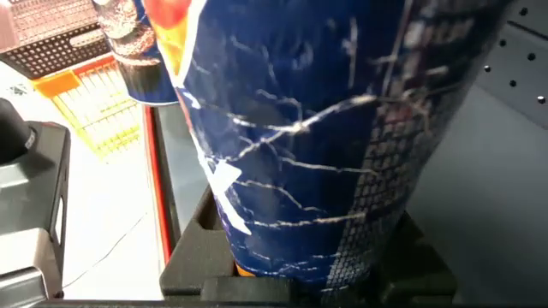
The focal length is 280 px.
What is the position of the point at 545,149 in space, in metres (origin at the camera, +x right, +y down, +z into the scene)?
(0.211, -0.003, 0.214)

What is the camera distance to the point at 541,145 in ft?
0.709

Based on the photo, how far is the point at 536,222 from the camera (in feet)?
0.591

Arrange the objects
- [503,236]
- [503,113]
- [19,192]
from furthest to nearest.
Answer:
[19,192] > [503,113] > [503,236]

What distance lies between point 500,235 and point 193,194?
0.692 ft

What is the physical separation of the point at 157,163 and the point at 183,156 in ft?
0.071

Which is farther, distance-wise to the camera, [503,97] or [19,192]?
[19,192]

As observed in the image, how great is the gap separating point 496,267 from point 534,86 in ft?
0.519

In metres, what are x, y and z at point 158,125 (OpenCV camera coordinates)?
(-0.106, -0.026, 0.261)

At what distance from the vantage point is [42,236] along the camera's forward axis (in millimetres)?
328

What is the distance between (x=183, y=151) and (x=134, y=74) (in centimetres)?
7.8

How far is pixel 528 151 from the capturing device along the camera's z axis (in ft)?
0.702

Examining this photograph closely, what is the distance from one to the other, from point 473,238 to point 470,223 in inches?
0.40

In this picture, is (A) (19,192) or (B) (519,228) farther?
(A) (19,192)

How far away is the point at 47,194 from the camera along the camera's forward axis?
1.178 ft

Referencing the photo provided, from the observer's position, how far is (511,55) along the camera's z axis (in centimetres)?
23.7

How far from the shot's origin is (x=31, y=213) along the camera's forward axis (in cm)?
33.9

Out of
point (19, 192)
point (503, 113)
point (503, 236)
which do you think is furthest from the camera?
point (19, 192)

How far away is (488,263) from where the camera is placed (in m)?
0.169

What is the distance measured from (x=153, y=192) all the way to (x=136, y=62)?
97mm

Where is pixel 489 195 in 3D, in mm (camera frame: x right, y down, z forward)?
(153, 30, 195)

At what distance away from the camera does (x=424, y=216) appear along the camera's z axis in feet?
0.626

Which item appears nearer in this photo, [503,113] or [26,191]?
[503,113]
